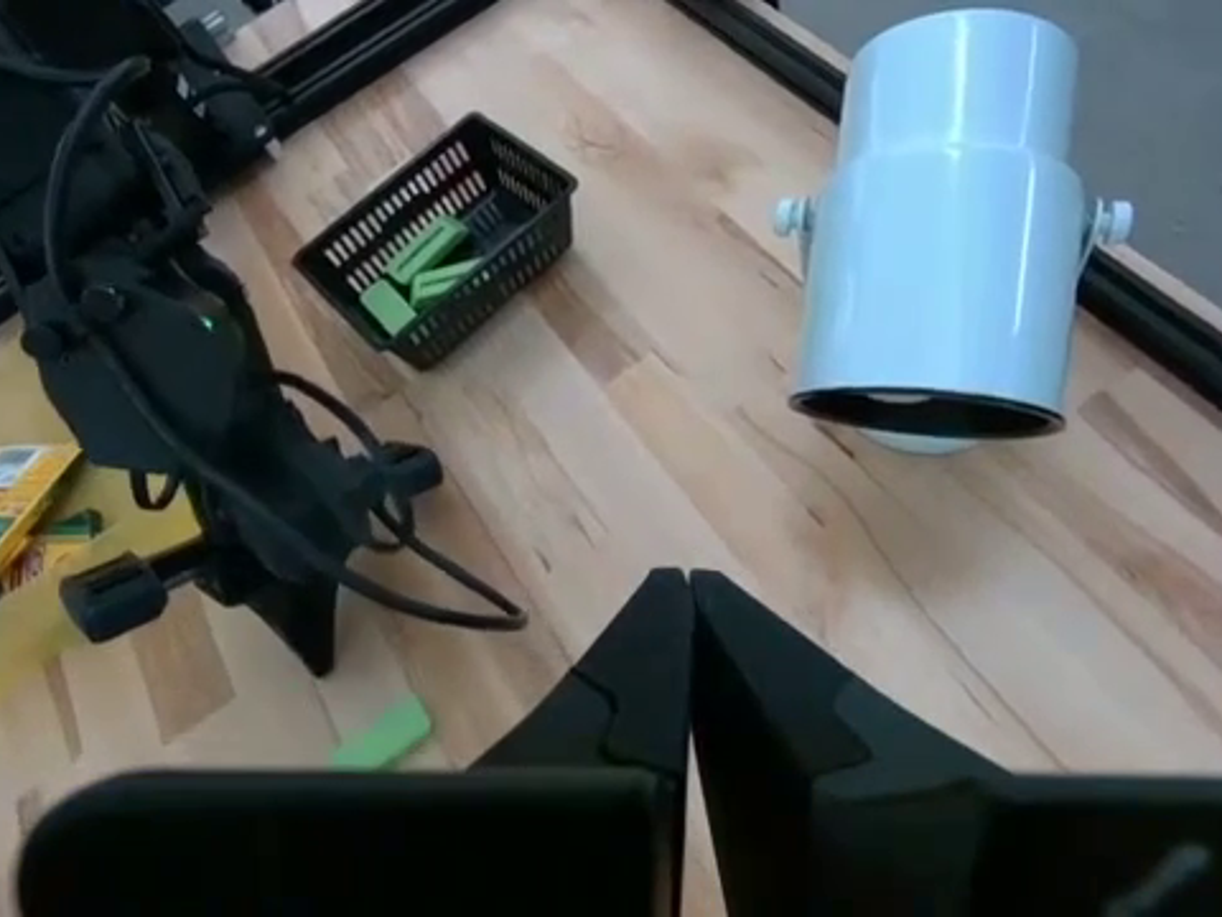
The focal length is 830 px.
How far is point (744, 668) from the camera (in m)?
0.075
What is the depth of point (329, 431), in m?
0.517
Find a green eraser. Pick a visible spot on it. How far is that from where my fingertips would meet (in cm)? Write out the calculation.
Where the fingertips would meet: at (688, 602), depth ≈ 10.9 cm
Green eraser: at (441, 238), depth ≈ 54.6 cm
Ahead = object depth - fingertip depth = 54.6 - 10.9 = 43.7 cm
Right of the fingertips ≈ -12.1 cm
Down from the fingertips ≈ -16.7 cm
Total distance = √(ahead² + right² + down²) = √(43.7² + (-12.1)² + (-16.7)²) = 48.3 cm
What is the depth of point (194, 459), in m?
0.326
